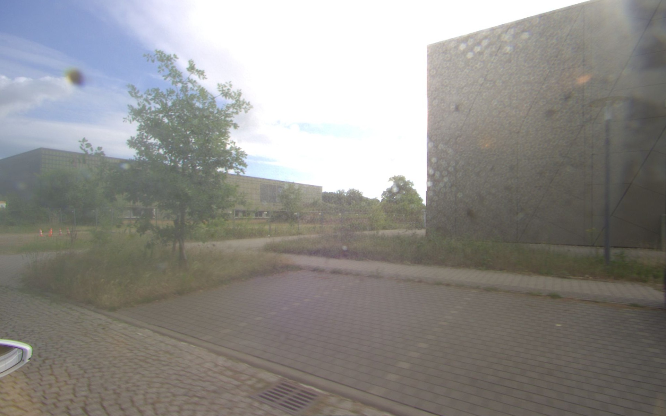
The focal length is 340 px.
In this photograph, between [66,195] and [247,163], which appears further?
[66,195]

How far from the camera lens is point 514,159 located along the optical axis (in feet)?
51.4

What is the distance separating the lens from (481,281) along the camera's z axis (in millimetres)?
7882

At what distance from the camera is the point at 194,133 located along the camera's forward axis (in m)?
8.98

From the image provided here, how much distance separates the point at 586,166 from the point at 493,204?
12.5ft

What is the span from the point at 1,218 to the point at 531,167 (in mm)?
44508

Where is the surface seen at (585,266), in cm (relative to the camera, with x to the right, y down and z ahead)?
(620, 122, 839)

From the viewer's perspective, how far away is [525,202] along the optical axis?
15444mm

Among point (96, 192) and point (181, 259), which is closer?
point (181, 259)

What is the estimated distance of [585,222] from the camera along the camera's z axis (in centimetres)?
1420

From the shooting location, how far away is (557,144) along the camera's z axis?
14781 millimetres

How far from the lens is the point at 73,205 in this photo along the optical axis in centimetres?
3651

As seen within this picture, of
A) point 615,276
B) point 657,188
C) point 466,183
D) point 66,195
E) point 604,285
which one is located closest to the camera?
point 604,285

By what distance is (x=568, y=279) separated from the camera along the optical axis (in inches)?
313

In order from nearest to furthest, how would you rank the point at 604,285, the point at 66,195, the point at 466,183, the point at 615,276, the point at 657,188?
the point at 604,285 < the point at 615,276 < the point at 657,188 < the point at 466,183 < the point at 66,195

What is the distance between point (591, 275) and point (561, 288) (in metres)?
1.77

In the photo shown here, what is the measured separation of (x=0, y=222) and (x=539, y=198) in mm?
44915

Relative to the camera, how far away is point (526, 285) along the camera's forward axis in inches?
294

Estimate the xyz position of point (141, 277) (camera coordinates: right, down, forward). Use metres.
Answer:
(-3.91, 1.23, 6.91)

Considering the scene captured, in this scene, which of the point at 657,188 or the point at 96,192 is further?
the point at 96,192

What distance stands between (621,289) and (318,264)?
23.7 feet

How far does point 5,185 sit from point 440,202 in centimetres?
7189

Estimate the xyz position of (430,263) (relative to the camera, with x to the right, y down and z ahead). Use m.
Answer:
(2.87, 1.41, 10.08)
